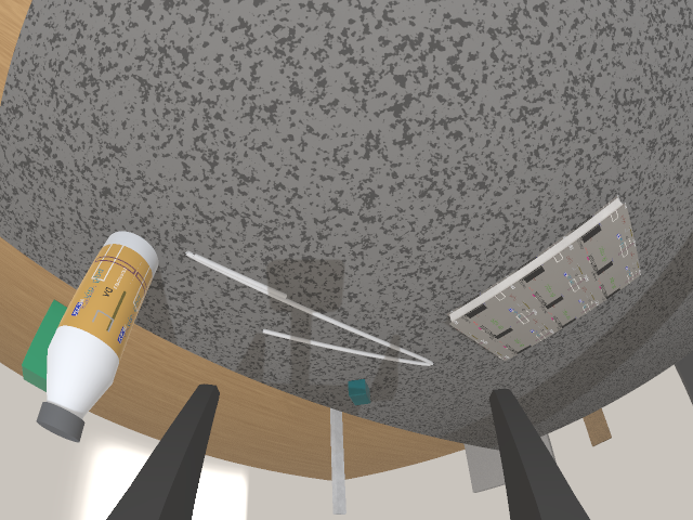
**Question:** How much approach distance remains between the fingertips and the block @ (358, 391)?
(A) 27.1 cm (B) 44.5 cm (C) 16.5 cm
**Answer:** (C)

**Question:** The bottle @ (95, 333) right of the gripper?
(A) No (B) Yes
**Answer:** (A)

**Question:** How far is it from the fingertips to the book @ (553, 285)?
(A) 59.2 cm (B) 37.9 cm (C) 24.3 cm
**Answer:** (C)

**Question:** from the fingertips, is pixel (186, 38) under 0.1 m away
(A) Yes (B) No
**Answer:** (B)

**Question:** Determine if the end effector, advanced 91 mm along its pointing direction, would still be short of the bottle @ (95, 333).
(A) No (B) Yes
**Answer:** (A)

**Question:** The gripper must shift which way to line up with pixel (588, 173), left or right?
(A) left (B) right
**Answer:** (B)

